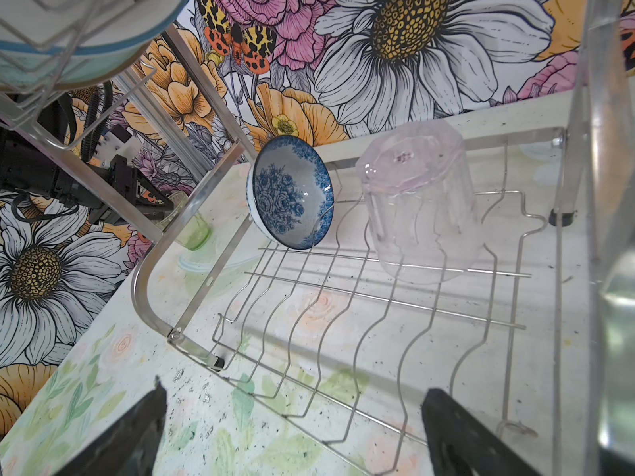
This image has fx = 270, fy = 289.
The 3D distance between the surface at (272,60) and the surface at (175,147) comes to 420 mm.
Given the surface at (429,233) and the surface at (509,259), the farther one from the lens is the surface at (509,259).
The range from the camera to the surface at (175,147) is 753 mm.
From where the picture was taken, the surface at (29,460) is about 365 mm away.
